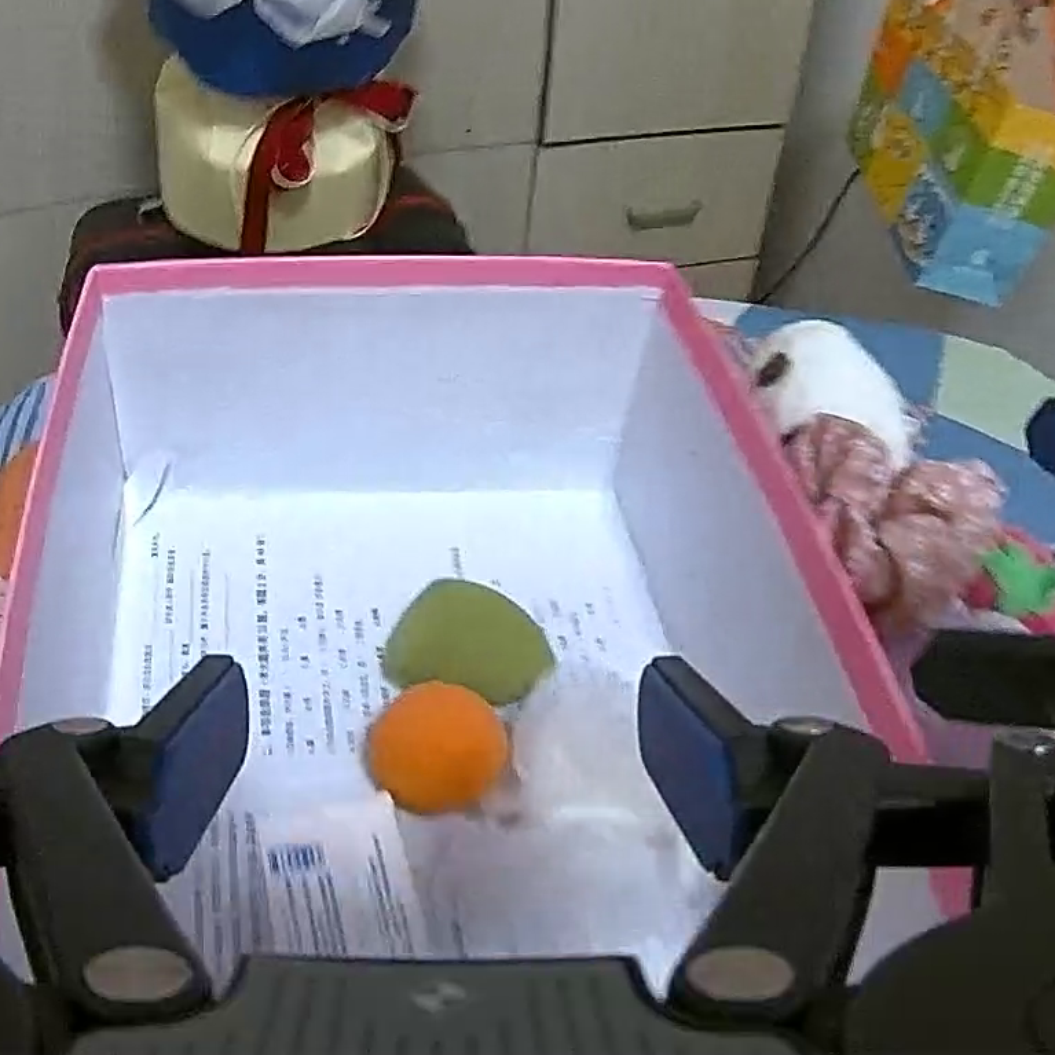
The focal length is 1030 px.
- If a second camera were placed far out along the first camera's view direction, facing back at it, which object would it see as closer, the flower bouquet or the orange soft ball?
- the flower bouquet
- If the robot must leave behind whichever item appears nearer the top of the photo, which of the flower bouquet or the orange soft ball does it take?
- the orange soft ball
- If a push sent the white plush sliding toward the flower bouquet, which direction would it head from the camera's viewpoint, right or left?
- left
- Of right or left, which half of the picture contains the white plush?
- right
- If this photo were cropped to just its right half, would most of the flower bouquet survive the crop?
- no
